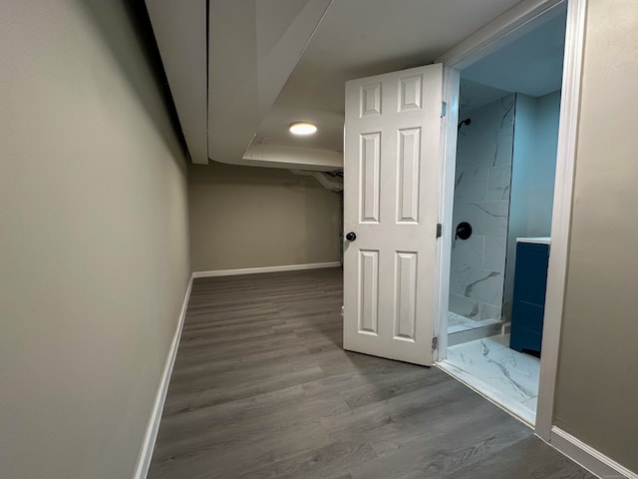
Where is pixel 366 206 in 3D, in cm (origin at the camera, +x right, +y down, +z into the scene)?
(36, -25, 197)

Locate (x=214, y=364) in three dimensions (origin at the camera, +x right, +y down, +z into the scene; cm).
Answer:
(-79, 95, 199)

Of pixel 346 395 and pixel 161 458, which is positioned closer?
pixel 161 458

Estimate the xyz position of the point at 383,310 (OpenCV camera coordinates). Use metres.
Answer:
(0.49, 0.54, 2.00)

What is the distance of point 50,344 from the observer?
1.80 feet

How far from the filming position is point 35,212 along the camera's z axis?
1.68 ft

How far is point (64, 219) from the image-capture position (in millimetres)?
613

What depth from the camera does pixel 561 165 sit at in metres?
1.21

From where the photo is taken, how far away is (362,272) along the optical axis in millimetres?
2037

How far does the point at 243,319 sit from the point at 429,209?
7.25 ft

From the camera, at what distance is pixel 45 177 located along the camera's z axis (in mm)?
548

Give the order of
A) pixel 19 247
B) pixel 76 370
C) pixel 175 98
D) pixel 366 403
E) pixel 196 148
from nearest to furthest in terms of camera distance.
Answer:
pixel 19 247
pixel 76 370
pixel 366 403
pixel 175 98
pixel 196 148

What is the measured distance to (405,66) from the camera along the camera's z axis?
6.25ft

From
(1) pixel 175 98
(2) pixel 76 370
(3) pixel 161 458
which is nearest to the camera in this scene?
(2) pixel 76 370

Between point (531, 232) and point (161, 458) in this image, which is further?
point (531, 232)

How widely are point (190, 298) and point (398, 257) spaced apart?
3.00 metres

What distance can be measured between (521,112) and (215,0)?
2.76m

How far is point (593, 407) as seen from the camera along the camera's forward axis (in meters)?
1.13

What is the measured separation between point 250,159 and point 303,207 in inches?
71.8

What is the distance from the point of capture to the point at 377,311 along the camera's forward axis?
2023 mm

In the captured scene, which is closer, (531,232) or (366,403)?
(366,403)

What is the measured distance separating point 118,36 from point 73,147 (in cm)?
64

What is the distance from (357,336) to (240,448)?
3.67 feet
